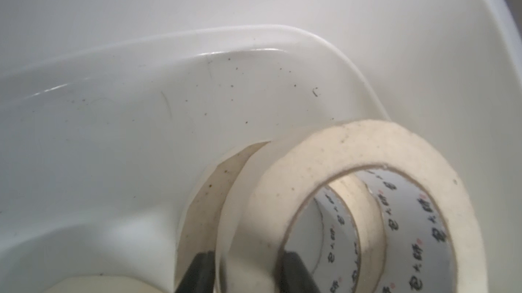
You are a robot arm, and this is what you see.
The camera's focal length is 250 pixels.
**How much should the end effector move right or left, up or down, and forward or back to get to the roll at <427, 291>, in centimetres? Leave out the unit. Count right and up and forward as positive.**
(7.4, -1.3, -0.2)

